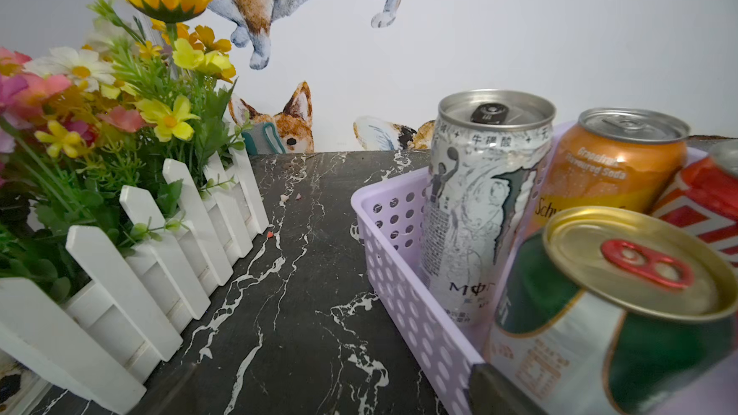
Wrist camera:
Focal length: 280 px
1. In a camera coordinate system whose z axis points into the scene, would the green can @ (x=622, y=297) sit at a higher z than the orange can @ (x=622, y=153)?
no
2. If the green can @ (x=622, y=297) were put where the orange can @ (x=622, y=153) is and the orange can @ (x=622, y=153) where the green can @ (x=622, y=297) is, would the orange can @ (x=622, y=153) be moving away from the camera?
no
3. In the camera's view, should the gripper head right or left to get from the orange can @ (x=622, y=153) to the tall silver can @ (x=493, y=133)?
left
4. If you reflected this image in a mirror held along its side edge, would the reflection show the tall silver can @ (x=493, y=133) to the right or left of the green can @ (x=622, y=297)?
right
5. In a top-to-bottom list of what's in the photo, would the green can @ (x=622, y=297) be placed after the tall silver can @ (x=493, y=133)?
yes
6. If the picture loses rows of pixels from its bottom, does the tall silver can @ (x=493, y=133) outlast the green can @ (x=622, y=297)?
yes
